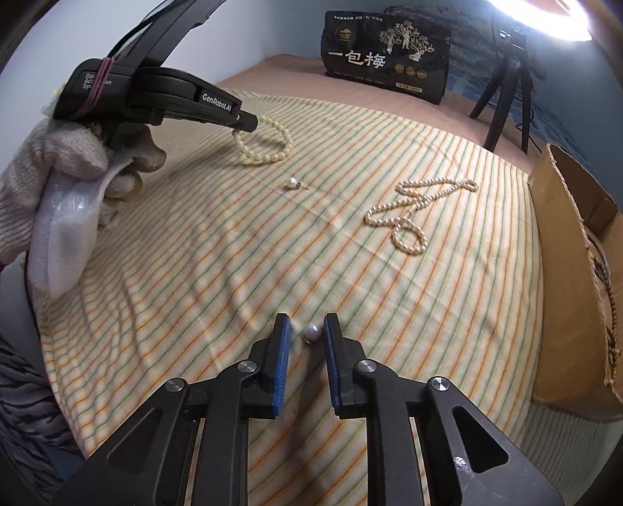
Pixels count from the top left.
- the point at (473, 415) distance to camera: 4.7cm
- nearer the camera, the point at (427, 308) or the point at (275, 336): the point at (275, 336)
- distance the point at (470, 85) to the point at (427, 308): 80.0cm
